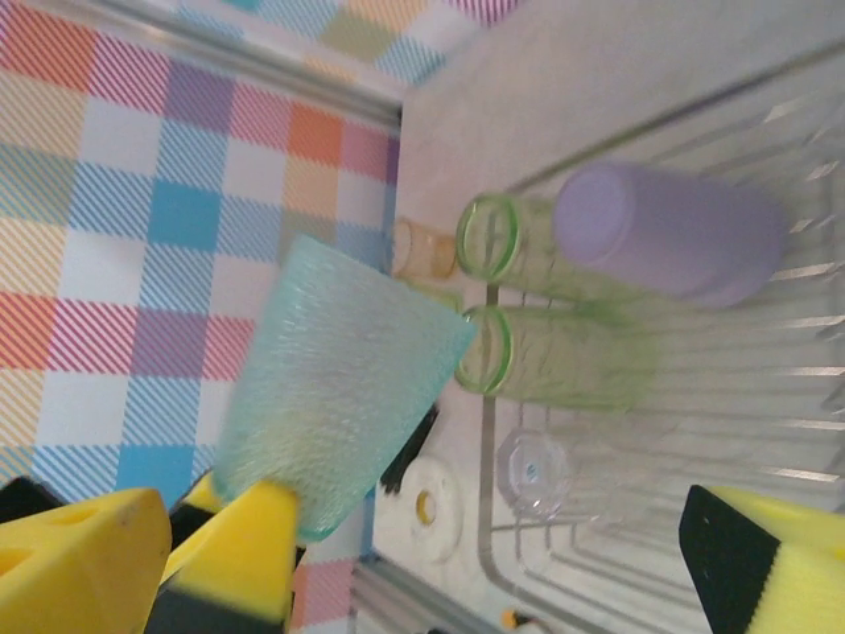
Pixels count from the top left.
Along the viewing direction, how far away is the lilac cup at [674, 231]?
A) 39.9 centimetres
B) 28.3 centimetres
B)
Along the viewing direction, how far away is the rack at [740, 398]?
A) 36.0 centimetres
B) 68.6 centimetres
A)
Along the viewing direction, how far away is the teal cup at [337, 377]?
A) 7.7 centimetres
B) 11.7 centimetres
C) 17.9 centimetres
C)
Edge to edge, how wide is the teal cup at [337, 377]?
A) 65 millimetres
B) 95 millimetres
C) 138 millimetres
A)
